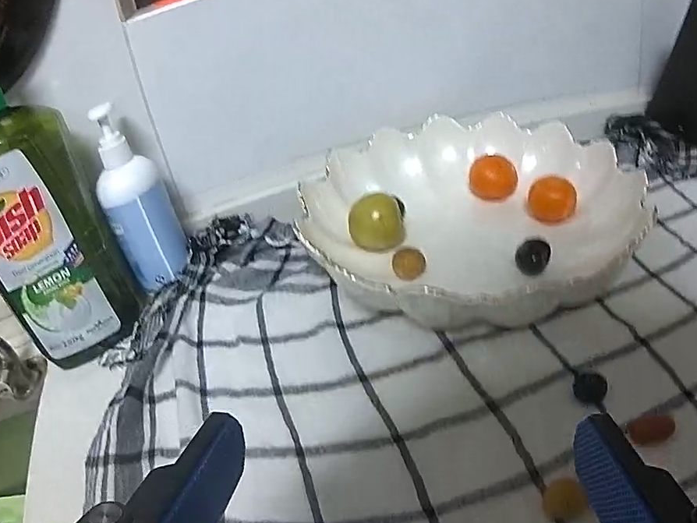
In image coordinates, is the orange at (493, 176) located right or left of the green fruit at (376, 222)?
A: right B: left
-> A
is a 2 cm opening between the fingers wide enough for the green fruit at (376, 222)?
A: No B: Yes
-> A
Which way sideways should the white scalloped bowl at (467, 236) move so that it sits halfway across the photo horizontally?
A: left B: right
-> A
